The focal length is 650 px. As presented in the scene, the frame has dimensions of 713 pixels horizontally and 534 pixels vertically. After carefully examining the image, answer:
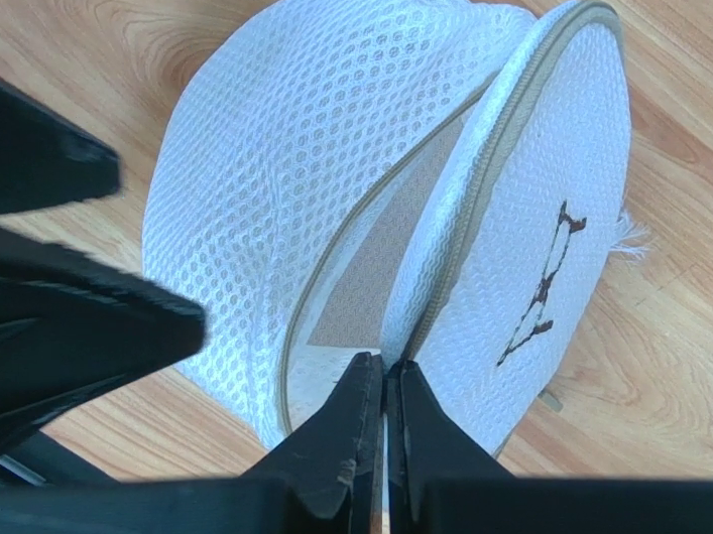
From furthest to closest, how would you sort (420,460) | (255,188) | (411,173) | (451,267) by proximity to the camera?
(255,188)
(411,173)
(451,267)
(420,460)

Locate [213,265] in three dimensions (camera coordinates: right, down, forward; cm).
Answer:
(-4.4, 0.0, 20.5)

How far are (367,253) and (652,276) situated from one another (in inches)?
6.36

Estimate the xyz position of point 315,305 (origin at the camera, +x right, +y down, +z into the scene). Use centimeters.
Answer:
(-1.1, 1.1, 18.6)

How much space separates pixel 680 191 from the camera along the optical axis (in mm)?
277

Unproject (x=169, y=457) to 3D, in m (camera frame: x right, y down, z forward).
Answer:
(-0.083, 0.085, 0.290)

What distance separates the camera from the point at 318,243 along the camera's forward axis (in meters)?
0.187

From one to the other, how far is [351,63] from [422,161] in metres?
0.040

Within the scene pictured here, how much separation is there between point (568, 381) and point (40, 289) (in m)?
0.240

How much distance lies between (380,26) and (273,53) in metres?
0.040

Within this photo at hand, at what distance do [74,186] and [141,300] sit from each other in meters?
0.061

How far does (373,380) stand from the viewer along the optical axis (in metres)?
0.126

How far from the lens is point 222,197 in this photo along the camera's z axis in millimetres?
206

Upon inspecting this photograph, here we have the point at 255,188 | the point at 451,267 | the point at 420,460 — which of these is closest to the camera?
the point at 420,460

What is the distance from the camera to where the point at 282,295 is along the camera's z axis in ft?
0.626

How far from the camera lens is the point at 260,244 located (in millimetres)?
197

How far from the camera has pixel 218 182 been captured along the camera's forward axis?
0.210 m

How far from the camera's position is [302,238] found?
190 mm

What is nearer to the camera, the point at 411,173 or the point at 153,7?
the point at 411,173

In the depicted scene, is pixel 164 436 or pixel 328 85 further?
pixel 164 436

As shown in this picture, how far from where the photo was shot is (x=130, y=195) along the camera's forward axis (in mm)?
279

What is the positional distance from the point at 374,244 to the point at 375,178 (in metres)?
0.018

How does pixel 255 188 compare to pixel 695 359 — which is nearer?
pixel 255 188
